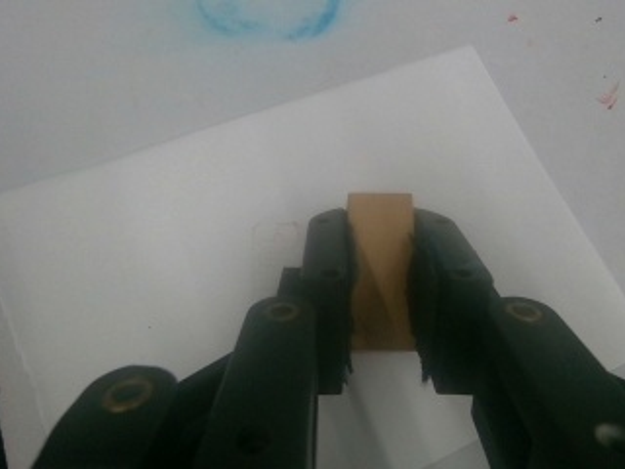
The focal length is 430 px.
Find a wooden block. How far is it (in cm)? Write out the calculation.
Location: (379, 212)
Endpoints: (380, 194), (380, 348)
Size in the image = 348 - 194 = 154 px
Real size ≈ 3.4 cm
Distance = focal length * real size / size in the image = 430 * 3.4 / 154 = 9.5 cm
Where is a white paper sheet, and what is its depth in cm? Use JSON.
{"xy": [141, 245], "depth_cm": 11.4}
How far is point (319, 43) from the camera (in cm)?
13.8
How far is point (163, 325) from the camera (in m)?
0.108
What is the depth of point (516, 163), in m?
0.130
